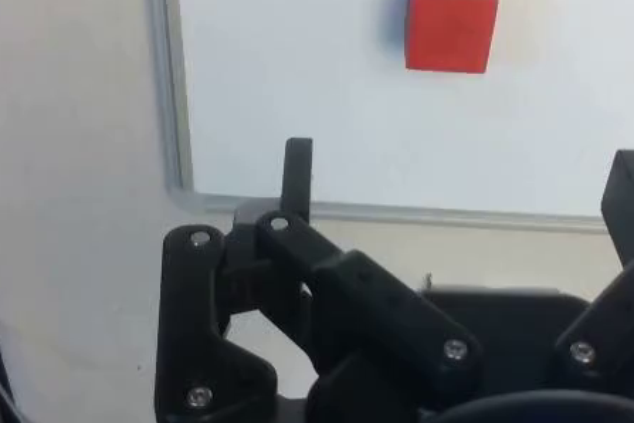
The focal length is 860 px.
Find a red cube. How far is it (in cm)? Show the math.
Position in the image: (453, 9)
Edges: (407, 15), (493, 20)
Apparent size = √((493 − 407)² + (20 − 15)²) = 86 px
Physical size ≈ 5.0 cm
Depth = focal length × physical size / apparent size = 860 × 5.0 / 86 = 50.0 cm
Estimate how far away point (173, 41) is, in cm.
57.8
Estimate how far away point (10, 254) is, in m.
0.71
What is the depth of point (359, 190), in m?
0.65
